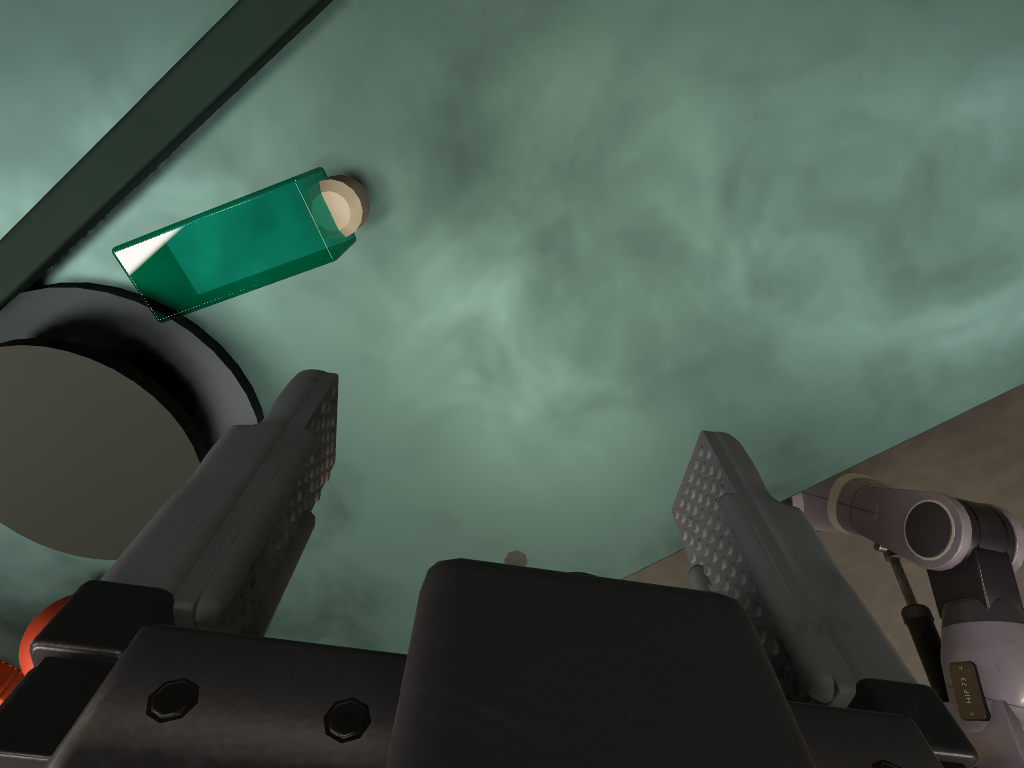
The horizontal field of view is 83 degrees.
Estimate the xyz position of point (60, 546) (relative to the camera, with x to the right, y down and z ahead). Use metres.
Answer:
(-0.229, 0.082, 0.295)

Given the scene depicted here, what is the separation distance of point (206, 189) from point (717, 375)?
0.252 metres

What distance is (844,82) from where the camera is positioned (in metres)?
0.232

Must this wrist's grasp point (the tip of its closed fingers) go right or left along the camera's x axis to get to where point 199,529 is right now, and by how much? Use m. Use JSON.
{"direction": "left", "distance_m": 0.050}

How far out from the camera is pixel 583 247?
0.263 meters

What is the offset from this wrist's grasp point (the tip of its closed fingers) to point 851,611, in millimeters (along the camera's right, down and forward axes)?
(59, 23, -56)

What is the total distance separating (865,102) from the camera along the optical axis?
0.772ft

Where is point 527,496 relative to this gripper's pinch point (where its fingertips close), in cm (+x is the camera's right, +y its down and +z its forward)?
(0.8, 4.7, 17.0)

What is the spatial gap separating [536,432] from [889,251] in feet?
0.607

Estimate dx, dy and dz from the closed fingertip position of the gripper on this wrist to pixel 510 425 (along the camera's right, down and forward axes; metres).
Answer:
(-0.002, 0.005, 0.149)

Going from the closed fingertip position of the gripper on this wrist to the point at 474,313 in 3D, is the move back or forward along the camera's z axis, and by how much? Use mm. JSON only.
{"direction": "forward", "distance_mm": 121}

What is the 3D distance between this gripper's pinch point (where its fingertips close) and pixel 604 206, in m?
0.141

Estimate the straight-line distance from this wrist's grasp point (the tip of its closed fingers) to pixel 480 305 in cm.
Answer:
13.1

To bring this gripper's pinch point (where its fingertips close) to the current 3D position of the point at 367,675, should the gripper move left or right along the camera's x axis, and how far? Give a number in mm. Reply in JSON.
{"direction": "left", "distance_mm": 17}

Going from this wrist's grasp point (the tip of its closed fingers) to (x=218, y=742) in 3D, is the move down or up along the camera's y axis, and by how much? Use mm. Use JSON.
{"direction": "down", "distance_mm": 18}

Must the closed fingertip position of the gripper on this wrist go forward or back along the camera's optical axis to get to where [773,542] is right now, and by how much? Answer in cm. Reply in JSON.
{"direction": "back", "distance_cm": 4.1}

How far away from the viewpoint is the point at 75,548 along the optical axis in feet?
0.969

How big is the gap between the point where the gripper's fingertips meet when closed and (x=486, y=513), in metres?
0.186

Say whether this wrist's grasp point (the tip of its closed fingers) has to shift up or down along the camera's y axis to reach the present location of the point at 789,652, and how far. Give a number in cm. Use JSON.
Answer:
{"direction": "down", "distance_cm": 2.8}

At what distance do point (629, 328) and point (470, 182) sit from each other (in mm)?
100
